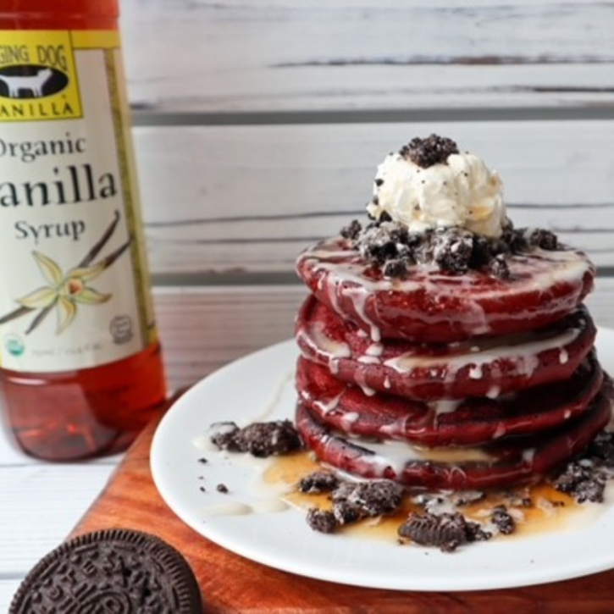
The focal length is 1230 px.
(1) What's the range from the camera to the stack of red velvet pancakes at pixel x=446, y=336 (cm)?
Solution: Maybe 40.0 cm.
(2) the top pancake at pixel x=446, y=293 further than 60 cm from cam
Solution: No
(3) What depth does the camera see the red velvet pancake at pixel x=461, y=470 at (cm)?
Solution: Close to 40.7 cm.
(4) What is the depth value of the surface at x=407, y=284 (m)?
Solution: About 0.401 m from the camera.
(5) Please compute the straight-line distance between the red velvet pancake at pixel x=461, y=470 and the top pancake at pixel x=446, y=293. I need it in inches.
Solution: The distance is about 2.4 in.
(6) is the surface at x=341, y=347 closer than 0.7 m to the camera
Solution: Yes
